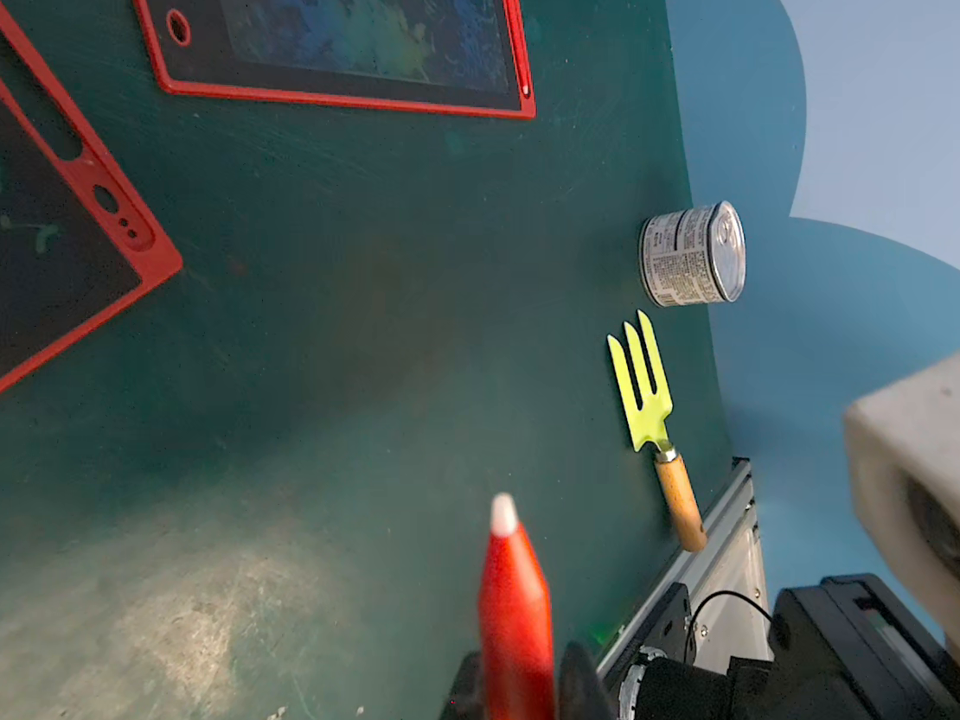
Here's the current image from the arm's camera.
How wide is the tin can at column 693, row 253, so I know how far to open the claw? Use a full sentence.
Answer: The tin can at column 693, row 253 is roughly 8.7 centimeters across.
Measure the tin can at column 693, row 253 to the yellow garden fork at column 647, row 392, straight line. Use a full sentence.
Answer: The yellow garden fork at column 647, row 392 lies at a distance from the tin can at column 693, row 253 of about 10.6 centimeters.
